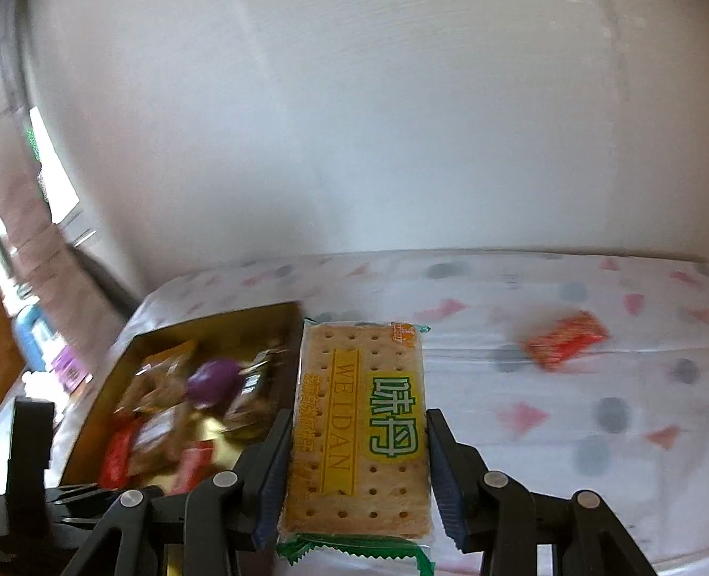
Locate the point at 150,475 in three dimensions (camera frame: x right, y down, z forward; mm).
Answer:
(-209, 180, 240)

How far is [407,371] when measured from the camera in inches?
4.50

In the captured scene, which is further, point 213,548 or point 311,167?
point 311,167

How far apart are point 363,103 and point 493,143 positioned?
0.464ft

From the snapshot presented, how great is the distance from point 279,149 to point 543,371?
37.2 cm

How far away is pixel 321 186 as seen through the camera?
1.296 feet

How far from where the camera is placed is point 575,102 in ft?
0.75

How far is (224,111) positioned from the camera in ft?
1.16

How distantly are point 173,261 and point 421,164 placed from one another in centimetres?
50.8

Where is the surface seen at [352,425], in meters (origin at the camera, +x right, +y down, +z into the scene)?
(-0.001, 0.044, 0.099)

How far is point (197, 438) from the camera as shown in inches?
10.40

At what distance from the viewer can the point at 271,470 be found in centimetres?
7.6

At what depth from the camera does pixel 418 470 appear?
8.7 centimetres

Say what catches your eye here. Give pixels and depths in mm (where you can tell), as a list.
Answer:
- counter (631, 436)
- cracker pack (360, 426): 98 mm

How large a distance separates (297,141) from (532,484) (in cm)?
40.5

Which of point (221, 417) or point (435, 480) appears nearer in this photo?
point (435, 480)

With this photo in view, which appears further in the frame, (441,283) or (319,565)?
(441,283)

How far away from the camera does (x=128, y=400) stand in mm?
305
